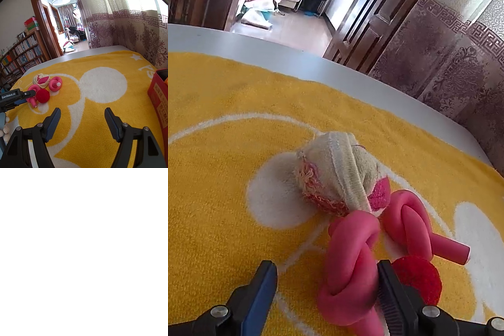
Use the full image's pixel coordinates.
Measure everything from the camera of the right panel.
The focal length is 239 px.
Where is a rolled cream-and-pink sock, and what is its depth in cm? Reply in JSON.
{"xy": [338, 175], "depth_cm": 13.5}
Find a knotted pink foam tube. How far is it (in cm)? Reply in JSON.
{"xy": [351, 272], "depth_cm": 10.8}
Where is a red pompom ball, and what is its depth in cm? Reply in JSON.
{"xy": [419, 276], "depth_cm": 12.8}
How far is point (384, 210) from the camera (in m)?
0.164
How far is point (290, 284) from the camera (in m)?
0.128
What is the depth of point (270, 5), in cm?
209.0
